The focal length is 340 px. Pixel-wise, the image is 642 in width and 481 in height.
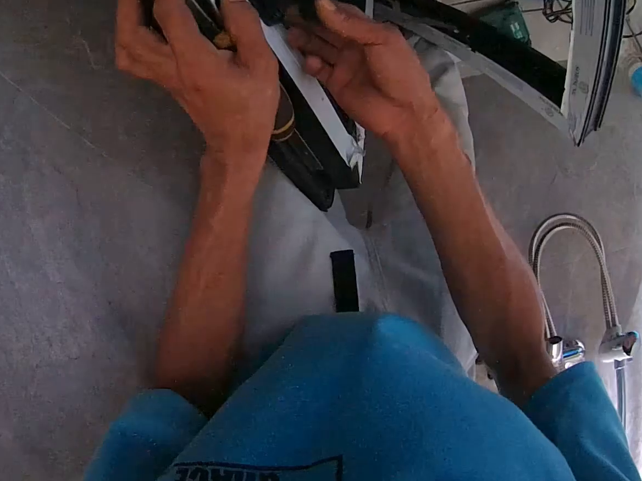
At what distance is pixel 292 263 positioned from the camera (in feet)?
1.123

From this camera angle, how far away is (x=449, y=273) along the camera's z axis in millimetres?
284

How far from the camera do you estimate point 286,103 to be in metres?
0.249

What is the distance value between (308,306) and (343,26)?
257mm

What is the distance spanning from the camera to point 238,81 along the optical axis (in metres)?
0.172

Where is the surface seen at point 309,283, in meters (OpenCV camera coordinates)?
(-0.012, 0.044, 0.346)

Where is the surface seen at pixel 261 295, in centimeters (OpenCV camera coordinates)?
(-5.6, 5.3, 31.7)

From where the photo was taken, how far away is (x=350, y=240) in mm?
401

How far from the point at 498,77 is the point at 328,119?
1.007 ft

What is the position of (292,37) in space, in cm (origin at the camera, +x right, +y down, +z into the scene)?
(-2.1, -16.5, 23.8)

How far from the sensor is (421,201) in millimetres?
266

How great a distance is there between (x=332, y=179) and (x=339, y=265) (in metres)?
0.095

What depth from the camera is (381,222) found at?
1.438ft

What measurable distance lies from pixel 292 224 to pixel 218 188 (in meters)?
0.135

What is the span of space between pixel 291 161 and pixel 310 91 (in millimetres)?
87

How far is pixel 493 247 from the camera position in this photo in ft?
0.807

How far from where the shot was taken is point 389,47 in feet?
0.689
